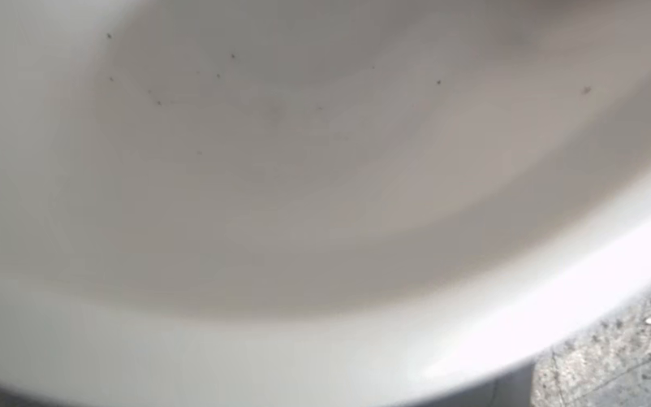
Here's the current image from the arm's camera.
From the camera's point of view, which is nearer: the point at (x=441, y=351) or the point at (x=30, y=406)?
the point at (x=441, y=351)
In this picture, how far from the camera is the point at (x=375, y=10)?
about 10 cm
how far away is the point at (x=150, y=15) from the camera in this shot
about 10 cm
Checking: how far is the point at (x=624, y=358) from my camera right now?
about 12 cm
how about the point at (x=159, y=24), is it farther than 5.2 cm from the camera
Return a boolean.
true
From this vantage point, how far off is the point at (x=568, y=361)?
about 12 cm
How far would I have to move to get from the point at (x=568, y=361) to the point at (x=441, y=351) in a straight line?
about 9 cm
